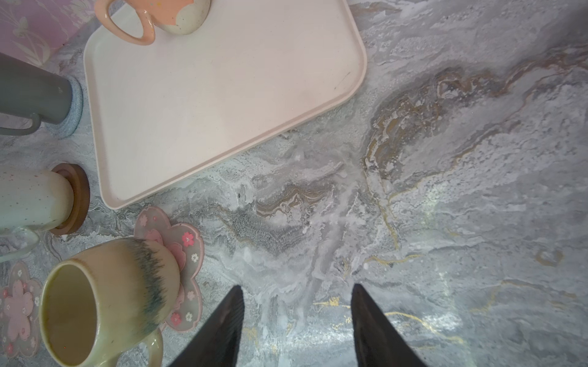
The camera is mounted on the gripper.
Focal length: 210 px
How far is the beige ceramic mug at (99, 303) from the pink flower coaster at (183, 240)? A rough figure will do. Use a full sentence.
The segment joining the beige ceramic mug at (99, 303) and the pink flower coaster at (183, 240) has a length of 10 cm.
